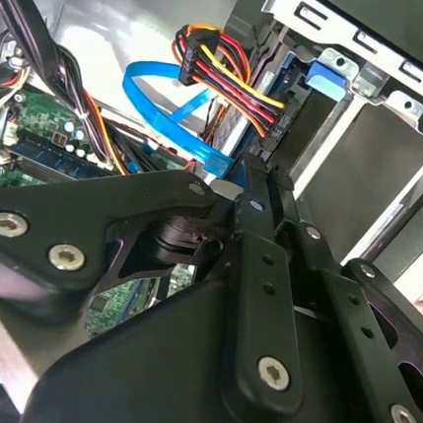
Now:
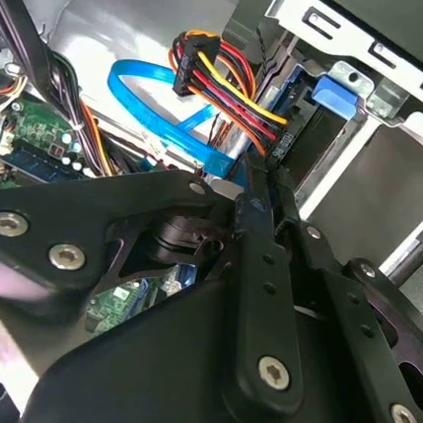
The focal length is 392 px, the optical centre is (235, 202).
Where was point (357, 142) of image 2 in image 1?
[345, 119]
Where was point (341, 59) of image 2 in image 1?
[329, 47]
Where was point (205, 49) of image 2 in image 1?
[207, 42]
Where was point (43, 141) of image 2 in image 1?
[46, 130]
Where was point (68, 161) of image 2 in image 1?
[72, 148]
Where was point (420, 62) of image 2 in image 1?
[398, 48]
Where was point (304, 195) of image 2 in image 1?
[298, 172]
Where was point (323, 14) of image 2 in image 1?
[312, 8]
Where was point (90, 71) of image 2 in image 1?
[88, 61]
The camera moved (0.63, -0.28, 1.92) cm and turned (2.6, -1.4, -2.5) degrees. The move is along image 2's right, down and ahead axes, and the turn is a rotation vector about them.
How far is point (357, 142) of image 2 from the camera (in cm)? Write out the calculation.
Match in image 1: (345, 119)
Lens distortion: small
Corrected for the turn = (345, 119) rotated by (-2.6, 1.4, 2.5) degrees = (358, 142)
Parallax in x = 358 - 357 = 1 px, too small to triangulate
Depth by eye: about 15.6 cm
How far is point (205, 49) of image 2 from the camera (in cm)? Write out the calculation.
Match in image 1: (207, 42)
Lens distortion: small
Corrected for the turn = (207, 42) rotated by (-2.6, 1.4, 2.5) degrees = (223, 62)
Parallax in x = 223 - 205 = 18 px
Pixels from centre = 223 - 235 = -12 px
Depth = (focal length * move right - pixels from centre * move ahead) / parallax = (392 * 0.63 - (-12) * 1.92) / 18 = (246.96 - (-23.04)) / 18 = 270 / 18 = 15.0 cm
